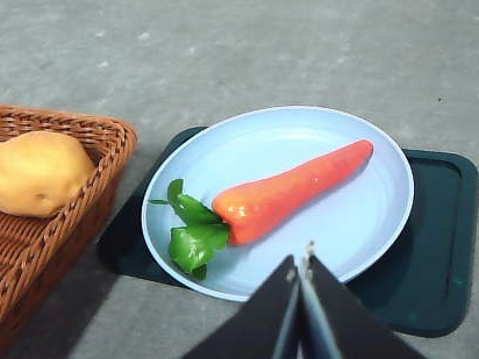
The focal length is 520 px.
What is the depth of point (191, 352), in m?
0.09
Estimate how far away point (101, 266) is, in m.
0.39
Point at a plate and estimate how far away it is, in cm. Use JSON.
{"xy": [354, 221], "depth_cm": 37.9}
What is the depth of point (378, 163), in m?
0.41
